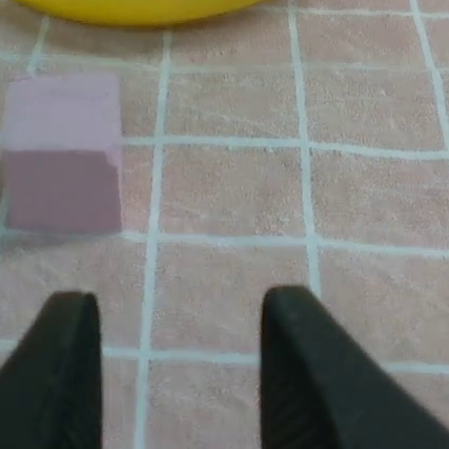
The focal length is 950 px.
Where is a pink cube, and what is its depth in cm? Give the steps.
Location: (60, 127)
Endpoints: (62, 75), (62, 232)
Apparent span = 232 - 75 = 157 px
Actual span: about 4.8 cm
Distance from the camera = focal length * actual span / apparent span = 950 * 4.8 / 157 = 29.0 cm
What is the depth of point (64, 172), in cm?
27.6
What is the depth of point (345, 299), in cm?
27.4
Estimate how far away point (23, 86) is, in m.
0.29
